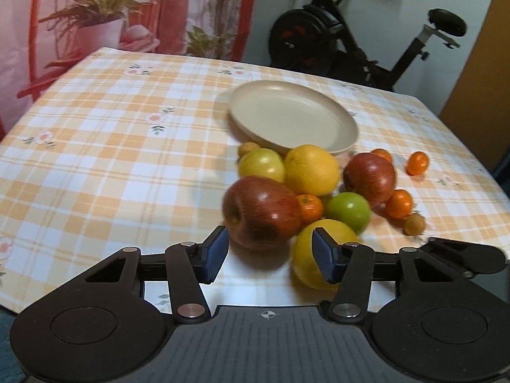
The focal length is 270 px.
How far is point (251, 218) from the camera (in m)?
0.193
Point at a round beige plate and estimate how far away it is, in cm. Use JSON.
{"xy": [283, 116], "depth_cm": 40.0}
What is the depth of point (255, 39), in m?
1.563
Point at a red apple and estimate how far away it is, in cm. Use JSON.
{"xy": [261, 210], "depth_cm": 19.3}
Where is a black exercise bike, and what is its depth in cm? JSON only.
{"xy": [304, 38], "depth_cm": 136.3}
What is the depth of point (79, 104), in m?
0.324
